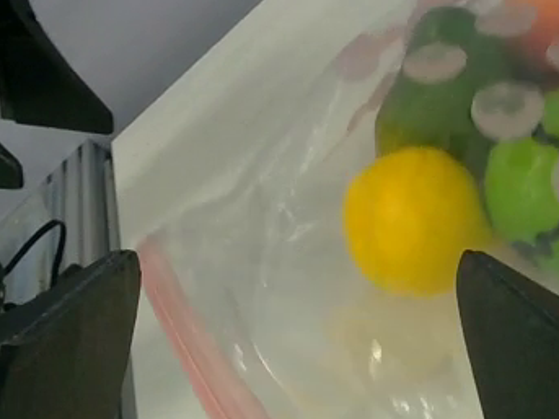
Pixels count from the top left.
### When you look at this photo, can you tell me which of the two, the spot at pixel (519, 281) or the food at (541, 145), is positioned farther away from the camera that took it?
food at (541, 145)

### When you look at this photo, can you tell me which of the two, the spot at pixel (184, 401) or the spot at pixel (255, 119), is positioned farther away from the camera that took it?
spot at pixel (255, 119)

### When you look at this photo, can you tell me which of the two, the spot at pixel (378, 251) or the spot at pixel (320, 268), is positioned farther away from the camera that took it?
spot at pixel (320, 268)

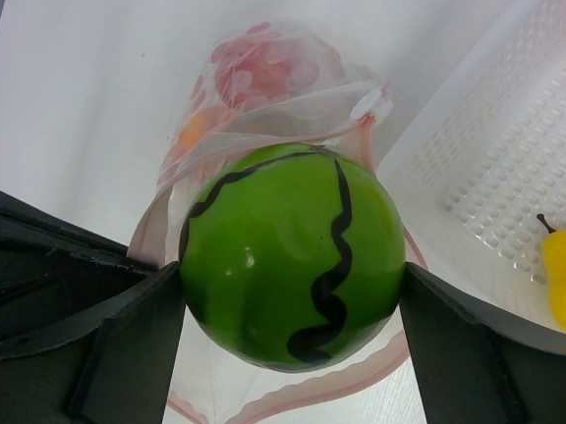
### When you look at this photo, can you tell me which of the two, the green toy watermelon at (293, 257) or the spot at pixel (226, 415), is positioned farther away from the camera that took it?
spot at pixel (226, 415)

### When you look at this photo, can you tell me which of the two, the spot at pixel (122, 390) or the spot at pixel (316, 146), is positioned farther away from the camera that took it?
spot at pixel (316, 146)

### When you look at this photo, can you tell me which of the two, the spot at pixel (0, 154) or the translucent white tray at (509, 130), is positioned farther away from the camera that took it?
spot at pixel (0, 154)

